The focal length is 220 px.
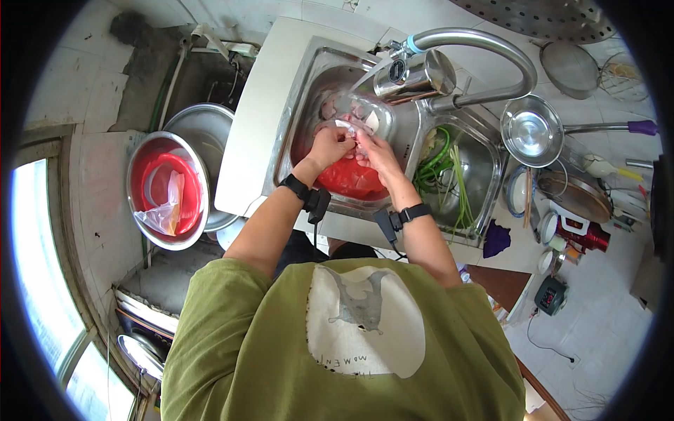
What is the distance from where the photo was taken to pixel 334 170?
0.55m

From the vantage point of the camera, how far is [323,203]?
40.3 centimetres

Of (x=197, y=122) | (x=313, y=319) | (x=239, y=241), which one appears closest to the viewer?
(x=313, y=319)

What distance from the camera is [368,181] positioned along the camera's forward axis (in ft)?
1.79

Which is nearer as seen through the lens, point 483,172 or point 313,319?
point 313,319

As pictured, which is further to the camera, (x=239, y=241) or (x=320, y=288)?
(x=239, y=241)

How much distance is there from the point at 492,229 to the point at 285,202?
72.0 cm

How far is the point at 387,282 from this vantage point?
0.30m

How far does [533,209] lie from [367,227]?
0.90 meters

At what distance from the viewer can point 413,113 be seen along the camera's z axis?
1.769 ft

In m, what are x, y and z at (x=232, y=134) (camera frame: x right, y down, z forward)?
(-0.245, -0.172, 0.422)

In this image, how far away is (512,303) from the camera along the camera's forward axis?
102.3cm

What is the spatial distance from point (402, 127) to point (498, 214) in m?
0.47

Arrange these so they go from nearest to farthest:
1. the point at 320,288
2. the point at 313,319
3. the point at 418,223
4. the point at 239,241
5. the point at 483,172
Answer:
the point at 313,319 → the point at 320,288 → the point at 239,241 → the point at 418,223 → the point at 483,172

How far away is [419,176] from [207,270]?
0.64m

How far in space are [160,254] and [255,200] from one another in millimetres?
882

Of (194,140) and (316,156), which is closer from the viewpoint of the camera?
(316,156)

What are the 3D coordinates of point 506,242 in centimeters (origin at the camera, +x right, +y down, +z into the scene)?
(66.2, 12.7, 67.0)

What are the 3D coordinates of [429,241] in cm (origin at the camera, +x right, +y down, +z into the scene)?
(16.1, 5.6, 36.7)

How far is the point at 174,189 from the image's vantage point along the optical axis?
551 millimetres

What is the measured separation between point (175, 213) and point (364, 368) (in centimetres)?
80.1

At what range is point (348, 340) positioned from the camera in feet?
0.64

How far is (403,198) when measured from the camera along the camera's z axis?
1.352 feet
